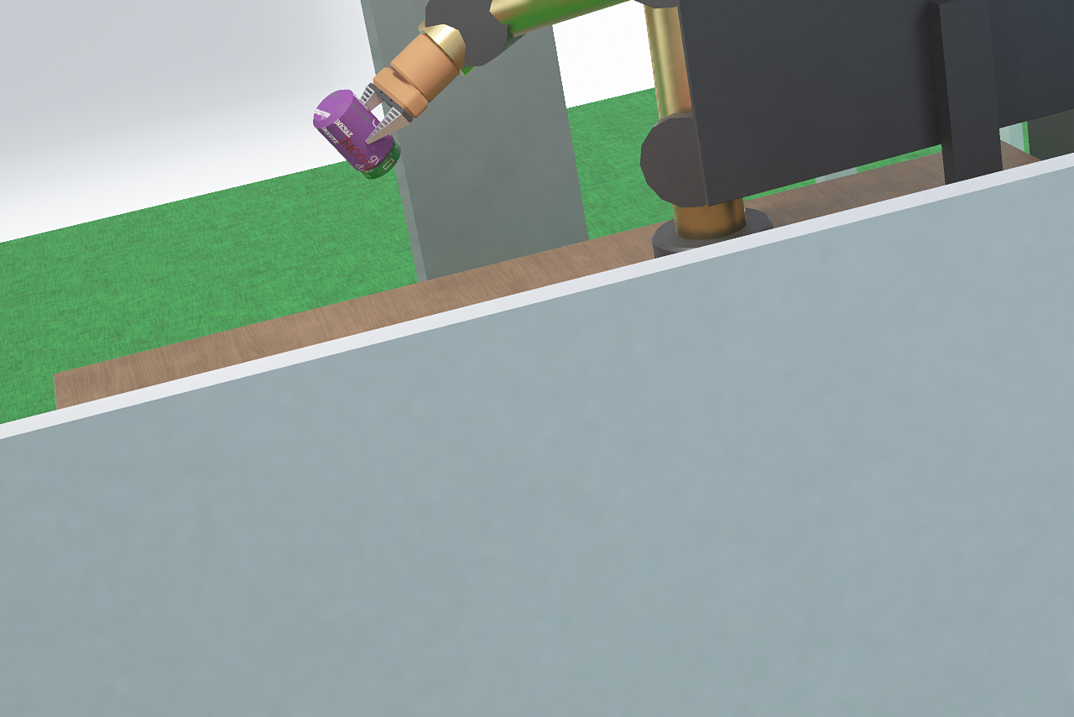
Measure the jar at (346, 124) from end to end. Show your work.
Actual span: about 11.3 cm
Endpoints: (323, 99), (390, 169)
Apparent span = sqrt((390 - 323)^2 + (169 - 99)^2) = 97 px
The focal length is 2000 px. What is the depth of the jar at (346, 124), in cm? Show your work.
Depth = focal length * actual span / apparent span = 2000 * 11.3 / 97 = 233.0 cm
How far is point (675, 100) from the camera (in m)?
2.169
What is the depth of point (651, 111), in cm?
610.4
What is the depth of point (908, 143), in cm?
208.9
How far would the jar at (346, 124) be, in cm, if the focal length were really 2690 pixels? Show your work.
Depth = focal length * actual span / apparent span = 2690 * 11.3 / 97 = 313.4 cm
